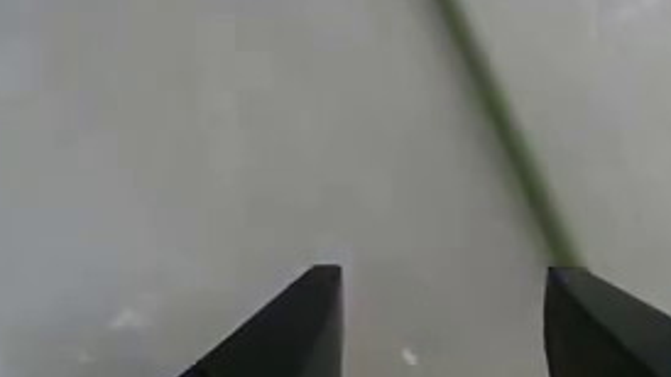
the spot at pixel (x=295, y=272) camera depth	6.8 inches
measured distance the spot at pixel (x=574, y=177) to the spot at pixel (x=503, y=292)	1.2 inches
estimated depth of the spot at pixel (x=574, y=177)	7.0 inches
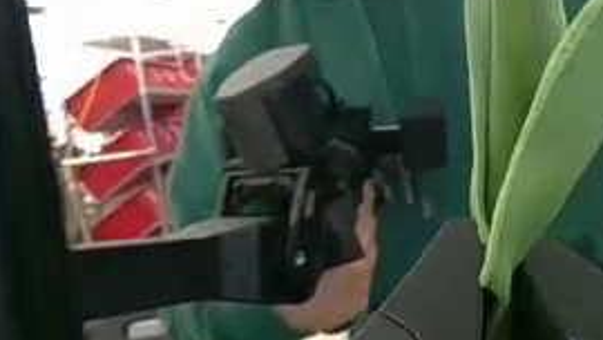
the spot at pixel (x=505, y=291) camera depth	3.5 inches
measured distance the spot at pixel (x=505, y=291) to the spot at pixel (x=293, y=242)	11.6 inches
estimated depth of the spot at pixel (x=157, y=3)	156.1 inches
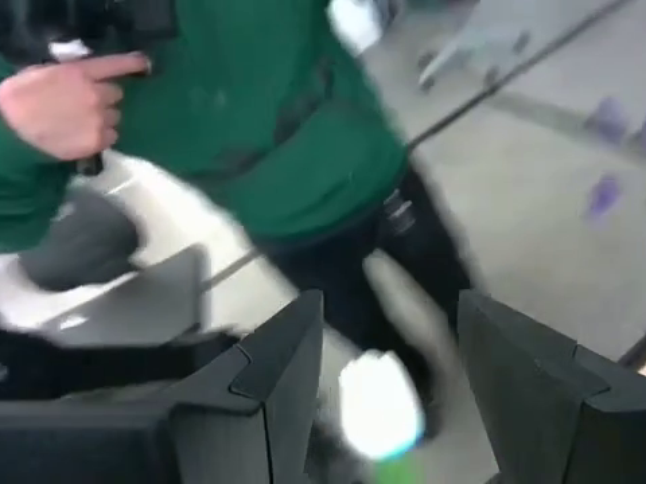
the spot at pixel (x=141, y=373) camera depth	15.7 inches
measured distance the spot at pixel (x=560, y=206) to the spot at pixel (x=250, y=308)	53.2 inches
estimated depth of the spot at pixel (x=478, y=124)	88.0 inches
